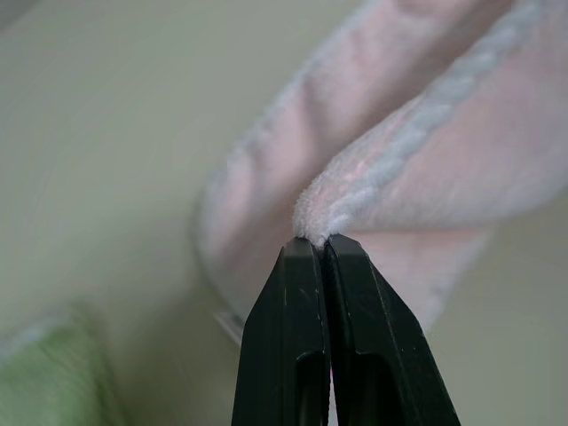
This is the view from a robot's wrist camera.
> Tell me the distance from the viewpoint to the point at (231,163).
The depth is 20.1 centimeters.
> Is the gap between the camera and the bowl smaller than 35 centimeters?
I can't answer that: there isn't a bowl in the photo.
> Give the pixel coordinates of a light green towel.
(50,372)
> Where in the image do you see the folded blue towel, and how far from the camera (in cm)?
This photo doesn't show any folded blue towel.
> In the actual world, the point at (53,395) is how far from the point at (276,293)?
Just about 12.8 centimeters.
